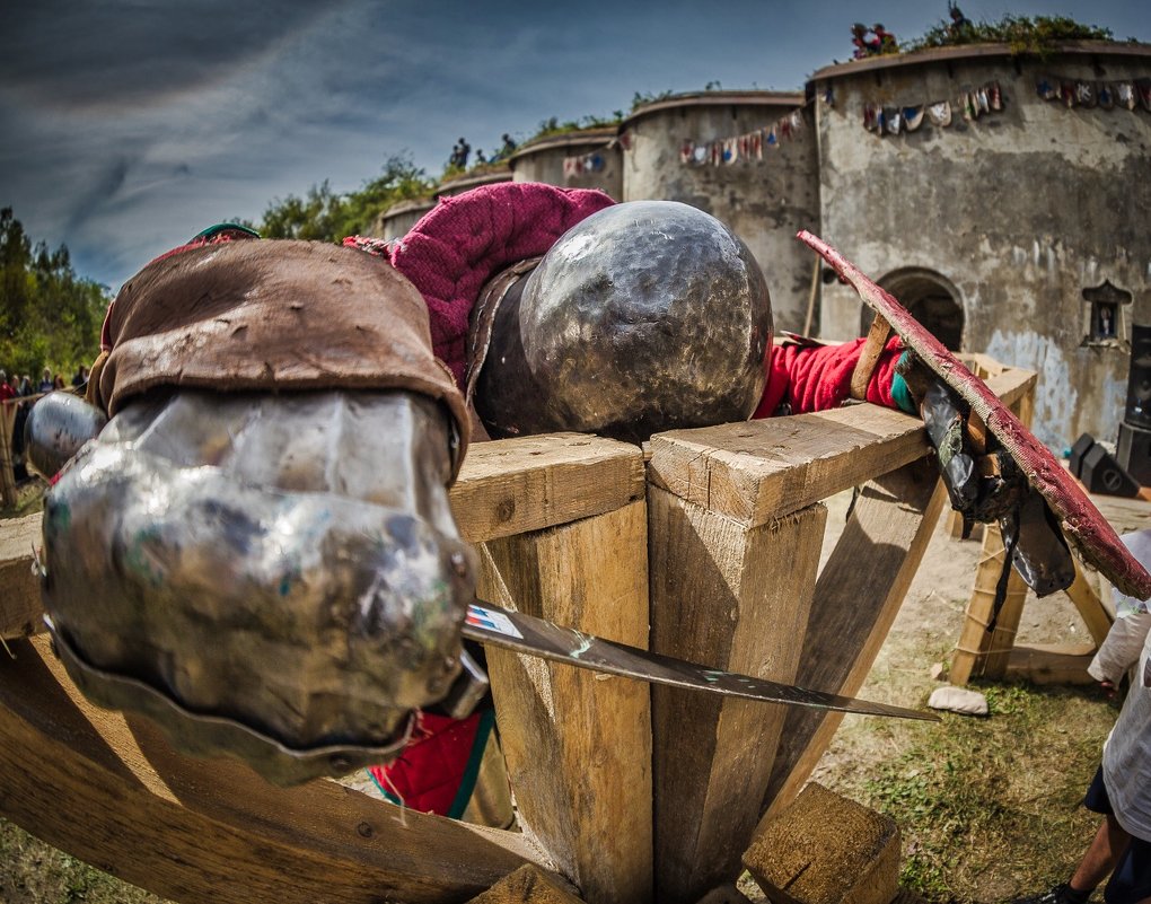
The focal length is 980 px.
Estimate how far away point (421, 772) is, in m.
1.296
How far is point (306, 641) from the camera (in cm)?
50.1
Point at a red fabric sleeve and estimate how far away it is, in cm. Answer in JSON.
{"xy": [824, 377], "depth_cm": 129.8}
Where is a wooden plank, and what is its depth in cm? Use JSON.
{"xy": [858, 611], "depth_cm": 115.8}
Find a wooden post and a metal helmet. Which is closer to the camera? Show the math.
Wooden post: pixel (741, 606), depth ≈ 84.5 cm
Metal helmet: pixel (631, 330), depth ≈ 95.8 cm
Compare the depths: 84.5 < 95.8
Closer: wooden post
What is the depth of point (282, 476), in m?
0.526
